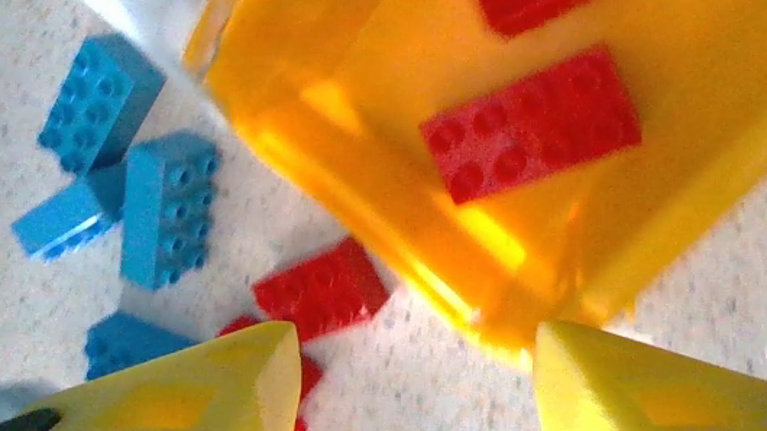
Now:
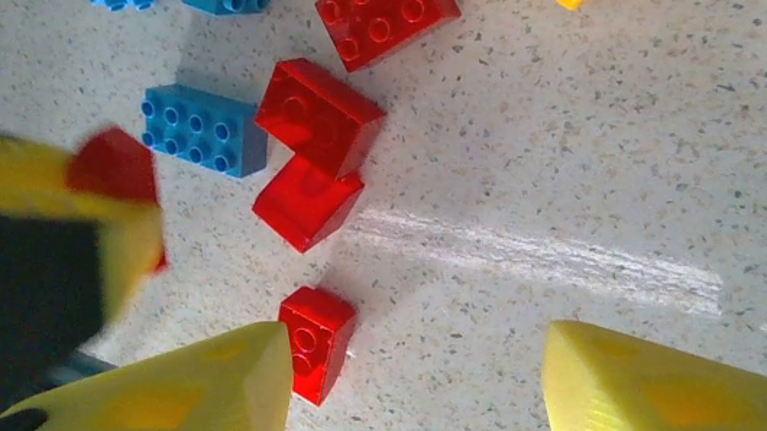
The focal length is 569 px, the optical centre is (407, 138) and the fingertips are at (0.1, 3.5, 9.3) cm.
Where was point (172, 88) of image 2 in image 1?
[116, 321]
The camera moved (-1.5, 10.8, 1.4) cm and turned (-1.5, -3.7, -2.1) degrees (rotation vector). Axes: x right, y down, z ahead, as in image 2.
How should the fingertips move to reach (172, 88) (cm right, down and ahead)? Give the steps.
Same point in image 1: (116, 321)
Lens distortion: small
With the camera's turn undone = (116, 321) rotated by (1.5, 3.7, 2.1) degrees = (157, 290)
Shift in y = 290 − 88 = 202 px
Pixels from centre = 290 − 138 = 152 px
Depth = (focal length × move down − pixels from centre × move ahead) ÷ shift = (569 × 10.8 − 152 × 1.4) ÷ 202 = (6145.2 − 212.8) ÷ 202 = 5932.4 ÷ 202 = 29.4 cm
Right of the camera = (x − centre x) × depth ÷ focal length = (172 − 407) × 29.4 ÷ 569 = -12.1 cm
Down from the camera = (y − centre y) × depth ÷ focal length = (88 − 138) × 29.4 ÷ 569 = -2.6 cm
From the fingertips = (right, down, depth) − fingertips = (-12.1, -2.6, 29.4) − (0.1, 3.5, 9.3) = (-12.2, -6.1, 20.1) cm
Between the fingers? no
